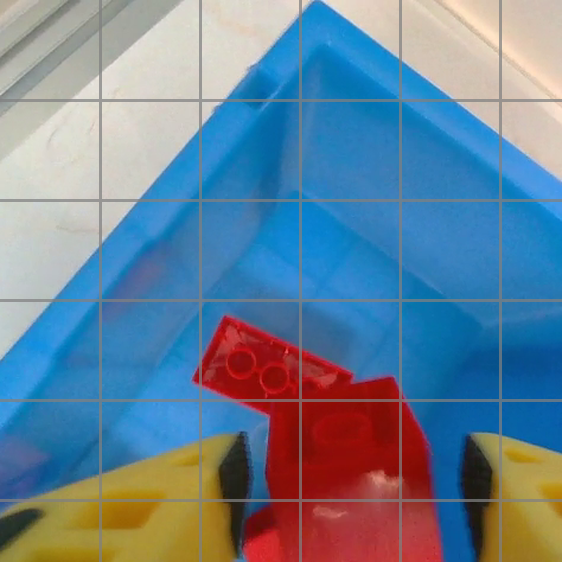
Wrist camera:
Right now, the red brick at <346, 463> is 3 mm from the gripper tips.
